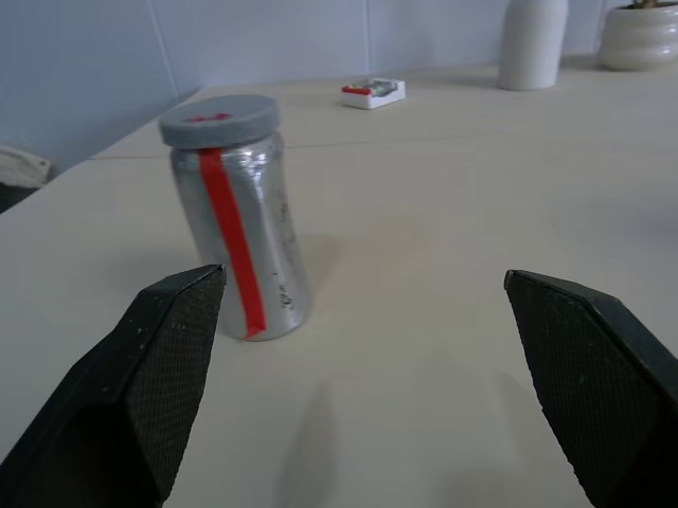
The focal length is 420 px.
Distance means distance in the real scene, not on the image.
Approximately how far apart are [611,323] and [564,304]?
0.40 inches

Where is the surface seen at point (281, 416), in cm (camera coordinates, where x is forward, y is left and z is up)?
(16.7, 2.3, -6.5)

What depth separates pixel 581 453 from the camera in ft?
0.233

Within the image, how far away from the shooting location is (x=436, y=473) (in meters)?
0.140

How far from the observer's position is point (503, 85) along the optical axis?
2.016ft

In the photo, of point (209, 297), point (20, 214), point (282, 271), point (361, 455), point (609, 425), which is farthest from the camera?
point (20, 214)

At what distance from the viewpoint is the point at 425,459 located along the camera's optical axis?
5.73 inches

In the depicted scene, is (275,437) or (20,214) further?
(20,214)

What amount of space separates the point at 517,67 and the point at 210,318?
61.6cm

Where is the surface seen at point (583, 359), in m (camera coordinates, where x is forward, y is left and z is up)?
(0.071, -0.042, -0.018)

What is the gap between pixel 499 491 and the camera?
12.8 centimetres

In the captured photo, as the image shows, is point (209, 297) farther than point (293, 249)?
No

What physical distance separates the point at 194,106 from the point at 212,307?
0.131m

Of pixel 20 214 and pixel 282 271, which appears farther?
pixel 20 214

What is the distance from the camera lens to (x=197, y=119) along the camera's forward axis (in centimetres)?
17.0

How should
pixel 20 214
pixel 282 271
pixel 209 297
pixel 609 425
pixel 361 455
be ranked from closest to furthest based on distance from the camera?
pixel 609 425 → pixel 209 297 → pixel 361 455 → pixel 282 271 → pixel 20 214

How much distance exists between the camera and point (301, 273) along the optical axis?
215 mm

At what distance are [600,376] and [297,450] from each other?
117 millimetres

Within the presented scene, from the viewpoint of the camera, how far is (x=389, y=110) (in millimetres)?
583

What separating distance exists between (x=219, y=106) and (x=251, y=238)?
0.061 metres

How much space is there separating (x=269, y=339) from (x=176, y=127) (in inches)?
4.20

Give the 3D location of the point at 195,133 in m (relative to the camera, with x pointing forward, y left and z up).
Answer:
(0.163, 0.056, 0.048)

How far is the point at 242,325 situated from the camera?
204 mm
